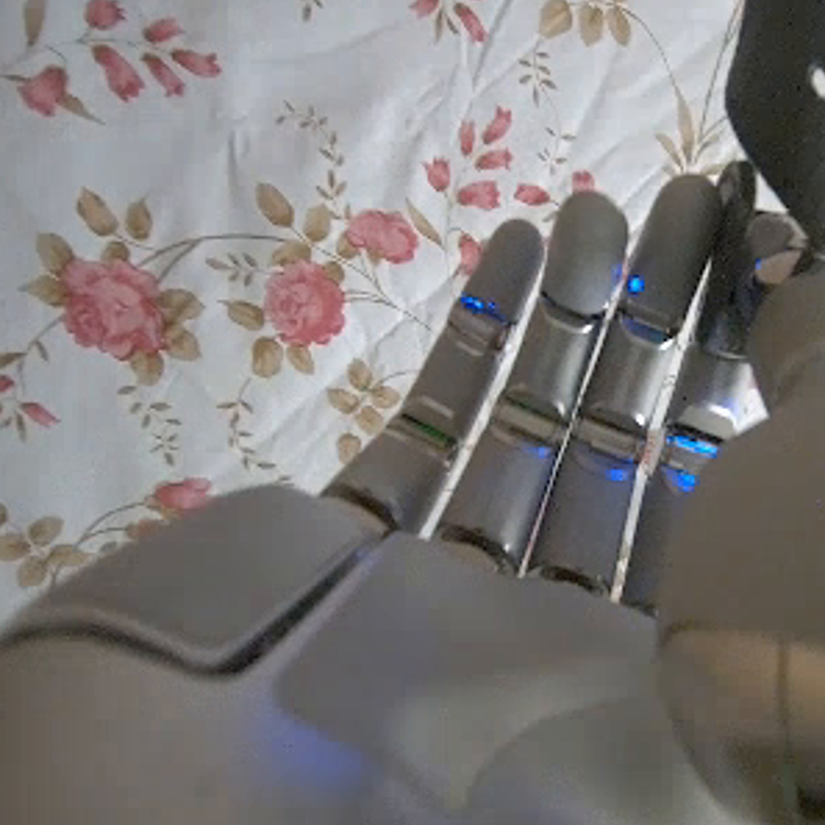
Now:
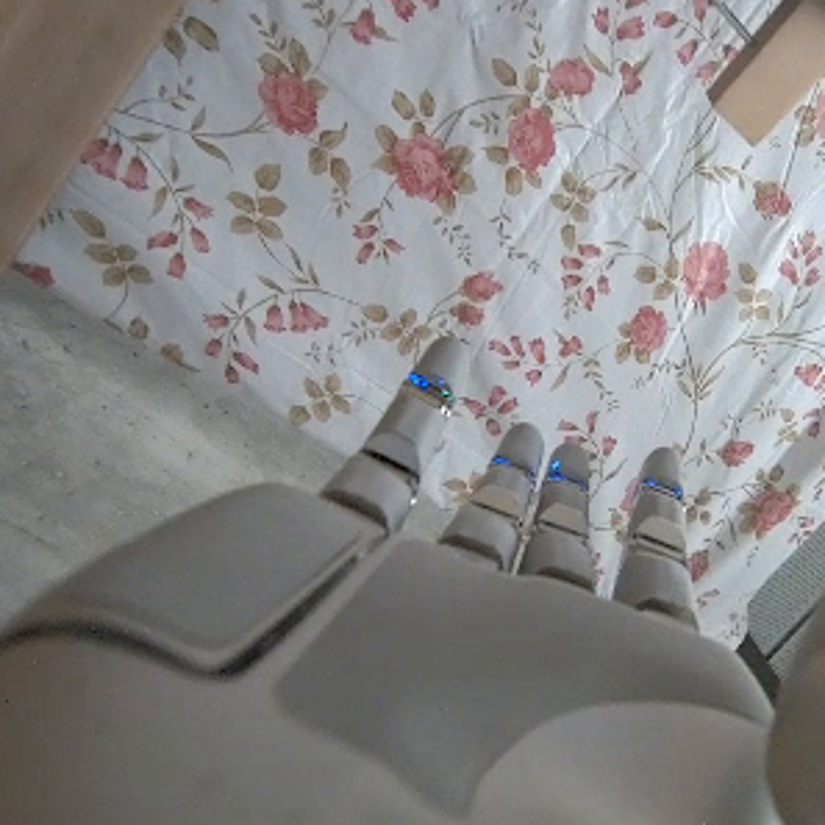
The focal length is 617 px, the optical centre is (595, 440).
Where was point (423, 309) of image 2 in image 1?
[75, 520]
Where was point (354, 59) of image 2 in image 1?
[18, 130]
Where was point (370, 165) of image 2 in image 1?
[18, 286]
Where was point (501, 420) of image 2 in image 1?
hidden
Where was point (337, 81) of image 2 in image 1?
out of view
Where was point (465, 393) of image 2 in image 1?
hidden
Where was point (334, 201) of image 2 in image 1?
out of view
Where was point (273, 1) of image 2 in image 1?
out of view
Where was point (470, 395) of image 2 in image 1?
hidden
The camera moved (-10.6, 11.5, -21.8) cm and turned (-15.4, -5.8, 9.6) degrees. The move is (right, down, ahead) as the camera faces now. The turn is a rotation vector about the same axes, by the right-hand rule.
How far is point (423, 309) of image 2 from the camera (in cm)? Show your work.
In image 1: (75, 520)
Lens distortion: small, but non-square pixels can throw off triangulation
Depth by eye ≈ 65.0 cm
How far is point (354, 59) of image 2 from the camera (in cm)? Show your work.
In image 1: (18, 130)
Lens distortion: small, but non-square pixels can throw off triangulation
Depth by eye ≈ 55.1 cm
